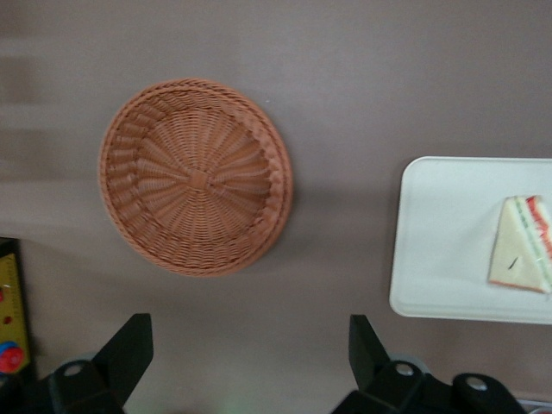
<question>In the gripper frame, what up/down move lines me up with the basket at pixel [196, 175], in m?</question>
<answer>0.048 m up</answer>
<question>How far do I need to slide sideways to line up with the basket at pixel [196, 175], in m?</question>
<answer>0.115 m left</answer>
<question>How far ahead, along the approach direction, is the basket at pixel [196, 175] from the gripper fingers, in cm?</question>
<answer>37.6 cm</answer>
